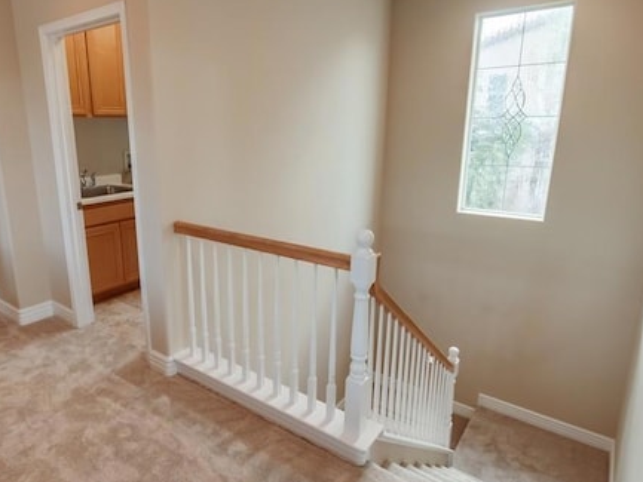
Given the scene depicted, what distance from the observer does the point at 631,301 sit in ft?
12.3

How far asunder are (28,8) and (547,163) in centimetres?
418

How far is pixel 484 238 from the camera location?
167 inches

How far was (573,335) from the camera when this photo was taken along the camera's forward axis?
404cm

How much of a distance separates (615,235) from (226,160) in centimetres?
317

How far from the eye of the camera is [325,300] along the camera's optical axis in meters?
3.99

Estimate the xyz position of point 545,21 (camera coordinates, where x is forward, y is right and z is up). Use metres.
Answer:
(3.70, 1.84, 1.84)

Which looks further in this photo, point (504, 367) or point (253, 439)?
point (504, 367)

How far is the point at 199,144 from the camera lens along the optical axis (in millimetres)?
2308

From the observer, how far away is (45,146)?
2.67 meters

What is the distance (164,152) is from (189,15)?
0.73 m

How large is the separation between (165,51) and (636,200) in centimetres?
361

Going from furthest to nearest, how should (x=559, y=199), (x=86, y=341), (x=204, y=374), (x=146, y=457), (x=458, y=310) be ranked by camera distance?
(x=458, y=310), (x=559, y=199), (x=86, y=341), (x=204, y=374), (x=146, y=457)

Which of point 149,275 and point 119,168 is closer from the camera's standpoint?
point 149,275

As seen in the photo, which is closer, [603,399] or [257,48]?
[257,48]

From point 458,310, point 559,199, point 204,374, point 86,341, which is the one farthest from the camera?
point 458,310

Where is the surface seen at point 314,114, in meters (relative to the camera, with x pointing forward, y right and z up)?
(3.27, -0.07, 0.99)

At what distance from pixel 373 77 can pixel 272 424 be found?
3.20 m

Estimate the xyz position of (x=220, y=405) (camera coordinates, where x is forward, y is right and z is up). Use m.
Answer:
(2.24, -0.55, -0.88)

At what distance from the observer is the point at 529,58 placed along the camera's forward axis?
382cm

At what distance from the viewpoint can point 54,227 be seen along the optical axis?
2.86m

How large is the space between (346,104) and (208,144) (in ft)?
5.57

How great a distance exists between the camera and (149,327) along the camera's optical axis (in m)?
2.48
